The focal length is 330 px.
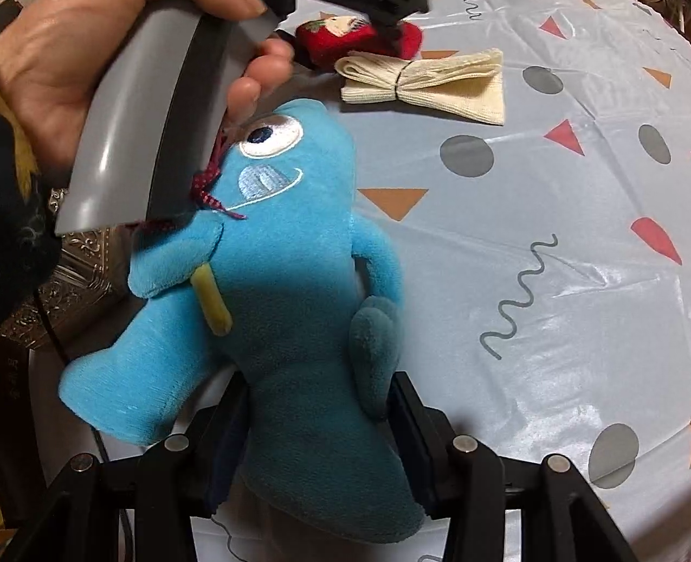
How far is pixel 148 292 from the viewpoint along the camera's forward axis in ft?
0.333

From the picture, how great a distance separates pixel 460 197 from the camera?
16.0 cm

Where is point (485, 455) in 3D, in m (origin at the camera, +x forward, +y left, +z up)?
(0.069, -0.035, -0.042)

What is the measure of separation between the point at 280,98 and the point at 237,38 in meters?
0.139

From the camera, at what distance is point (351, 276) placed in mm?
116

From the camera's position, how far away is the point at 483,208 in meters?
0.155

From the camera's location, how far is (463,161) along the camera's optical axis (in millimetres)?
167

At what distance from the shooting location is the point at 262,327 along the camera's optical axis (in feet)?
0.323

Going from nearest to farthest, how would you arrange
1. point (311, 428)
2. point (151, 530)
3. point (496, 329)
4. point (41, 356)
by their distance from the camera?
1. point (151, 530)
2. point (311, 428)
3. point (496, 329)
4. point (41, 356)

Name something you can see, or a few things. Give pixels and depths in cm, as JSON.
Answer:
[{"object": "red plush", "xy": [342, 39], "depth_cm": 18.3}, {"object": "ornate silver box", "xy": [76, 280], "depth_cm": 14.8}, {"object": "blue plush monster", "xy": [293, 291], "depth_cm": 10.2}]

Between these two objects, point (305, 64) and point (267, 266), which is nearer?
point (267, 266)

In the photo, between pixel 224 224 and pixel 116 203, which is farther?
pixel 224 224

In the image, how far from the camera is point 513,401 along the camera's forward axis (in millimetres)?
122

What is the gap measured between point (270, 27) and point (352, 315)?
11.5 cm

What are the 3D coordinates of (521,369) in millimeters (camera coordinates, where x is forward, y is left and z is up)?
(126, -76, -37)

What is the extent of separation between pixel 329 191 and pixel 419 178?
0.068 m

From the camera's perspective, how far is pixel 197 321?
10.6 centimetres

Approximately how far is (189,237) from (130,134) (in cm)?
3.9
